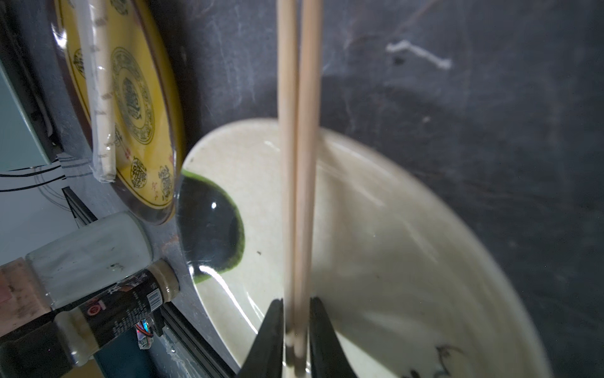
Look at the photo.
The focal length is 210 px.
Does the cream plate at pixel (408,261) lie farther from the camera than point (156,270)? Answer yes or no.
no

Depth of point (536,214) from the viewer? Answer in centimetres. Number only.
4.8

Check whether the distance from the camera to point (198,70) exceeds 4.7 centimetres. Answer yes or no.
yes

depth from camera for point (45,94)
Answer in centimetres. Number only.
29.4

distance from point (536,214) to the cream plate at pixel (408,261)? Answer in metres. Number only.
0.029

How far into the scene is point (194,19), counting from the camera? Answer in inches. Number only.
3.5

